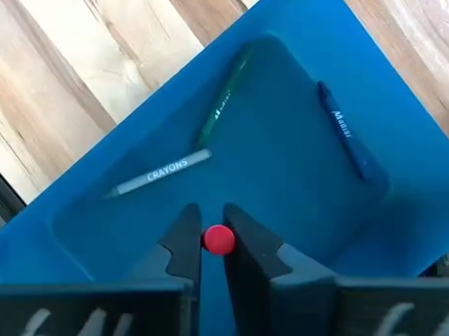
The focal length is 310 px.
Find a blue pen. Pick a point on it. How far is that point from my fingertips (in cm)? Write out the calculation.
Where the fingertips would meet: at (215, 218), depth ~ 10.9 cm
Blue pen: at (363, 161), depth ~ 25.1 cm
Ahead = object depth - fingertip depth = 25.1 - 10.9 = 14.2 cm
Right of the fingertips ~ 13.4 cm
Down from the fingertips ~ -2.1 cm
Distance = sqrt(ahead**2 + right**2 + down**2) = sqrt(14.2**2 + 13.4**2 + (-2.1)**2) = 19.6 cm
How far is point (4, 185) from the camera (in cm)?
24.1
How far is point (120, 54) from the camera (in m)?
0.234
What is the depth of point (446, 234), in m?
0.208
